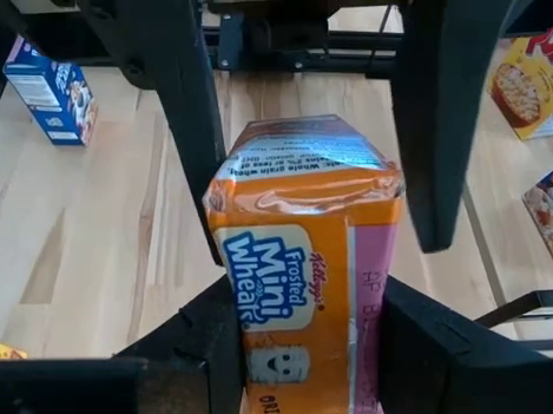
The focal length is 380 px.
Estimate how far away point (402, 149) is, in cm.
11.3
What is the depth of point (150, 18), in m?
0.089
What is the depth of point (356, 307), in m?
0.082
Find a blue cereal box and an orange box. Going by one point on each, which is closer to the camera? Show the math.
Blue cereal box: at (47, 81), depth ≈ 39.7 cm
Orange box: at (302, 201), depth ≈ 7.5 cm
Depths: 7.5 < 39.7
Answer: orange box
